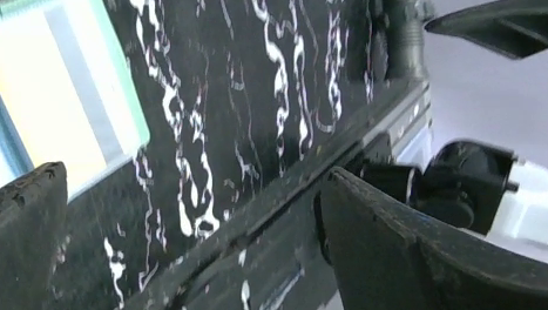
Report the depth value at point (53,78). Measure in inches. 9.0
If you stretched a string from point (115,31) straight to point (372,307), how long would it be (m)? 0.226
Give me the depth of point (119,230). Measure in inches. 11.6
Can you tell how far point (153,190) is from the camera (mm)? 315
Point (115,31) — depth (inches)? 11.0
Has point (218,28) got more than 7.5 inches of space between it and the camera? yes
